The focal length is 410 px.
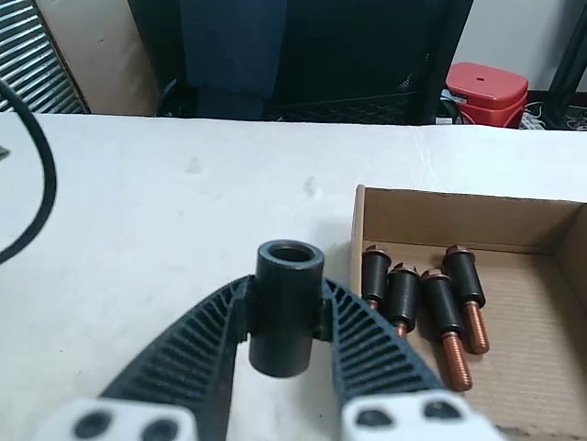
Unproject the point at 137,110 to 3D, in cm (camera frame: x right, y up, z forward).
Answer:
(-58.0, 38.6, 146.0)

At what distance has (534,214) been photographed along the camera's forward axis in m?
0.272

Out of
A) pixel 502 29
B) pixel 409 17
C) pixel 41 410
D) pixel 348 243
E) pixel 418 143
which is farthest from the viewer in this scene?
pixel 502 29

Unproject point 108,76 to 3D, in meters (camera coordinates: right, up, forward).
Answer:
(-0.595, 0.443, 1.280)

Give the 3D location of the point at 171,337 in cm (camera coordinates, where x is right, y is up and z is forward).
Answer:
(-3.2, -2.8, 10.1)

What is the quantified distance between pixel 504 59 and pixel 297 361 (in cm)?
216.7

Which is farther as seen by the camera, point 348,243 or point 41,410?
point 348,243

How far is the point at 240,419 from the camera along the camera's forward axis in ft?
0.687

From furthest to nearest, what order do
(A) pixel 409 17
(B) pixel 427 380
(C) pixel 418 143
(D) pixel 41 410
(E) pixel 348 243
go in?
(A) pixel 409 17, (C) pixel 418 143, (E) pixel 348 243, (D) pixel 41 410, (B) pixel 427 380

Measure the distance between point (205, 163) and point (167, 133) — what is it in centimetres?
7.9

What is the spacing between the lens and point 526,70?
1.982 meters

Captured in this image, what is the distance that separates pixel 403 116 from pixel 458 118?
0.095 m

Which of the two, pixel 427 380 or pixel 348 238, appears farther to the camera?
pixel 348 238

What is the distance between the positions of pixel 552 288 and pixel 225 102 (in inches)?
14.97

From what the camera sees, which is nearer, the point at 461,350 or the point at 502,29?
the point at 461,350

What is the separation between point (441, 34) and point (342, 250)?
1.419ft

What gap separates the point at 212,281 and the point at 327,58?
16.80 inches

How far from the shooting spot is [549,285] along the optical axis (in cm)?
27.1

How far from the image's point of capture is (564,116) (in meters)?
2.014

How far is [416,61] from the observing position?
0.626 metres

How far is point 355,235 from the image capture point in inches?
9.34

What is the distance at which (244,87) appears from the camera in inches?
18.74

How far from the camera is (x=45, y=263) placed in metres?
0.294
